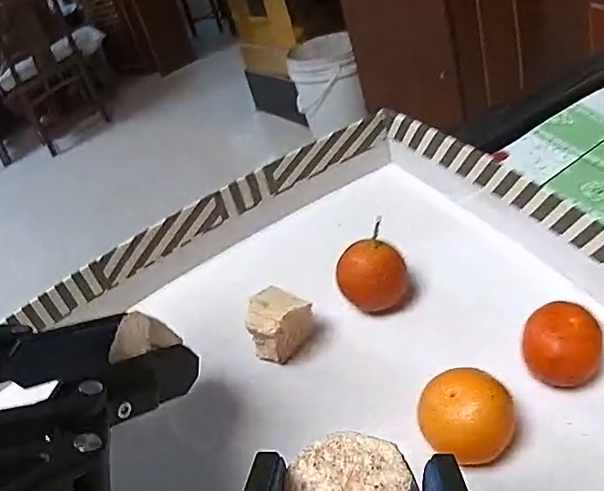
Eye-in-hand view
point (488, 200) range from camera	261 millimetres
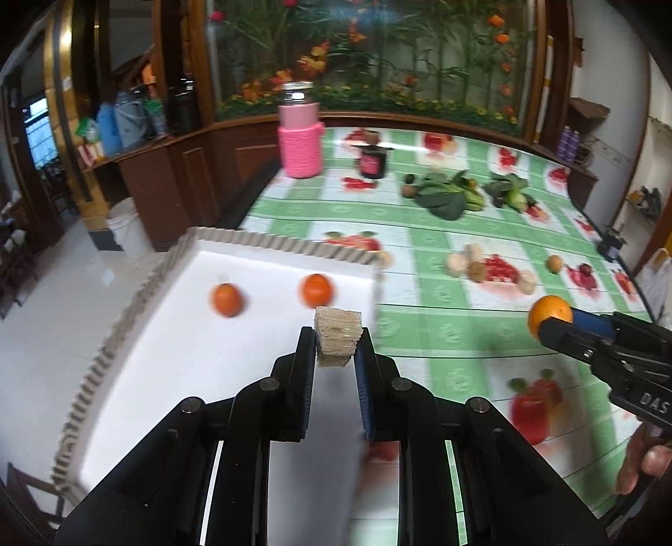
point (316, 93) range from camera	1065 millimetres
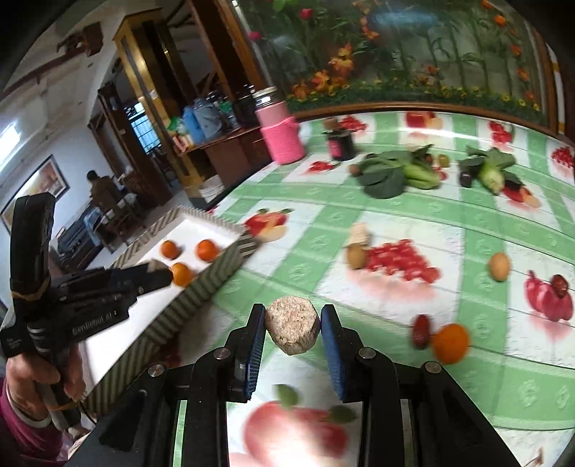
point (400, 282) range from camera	189 millimetres
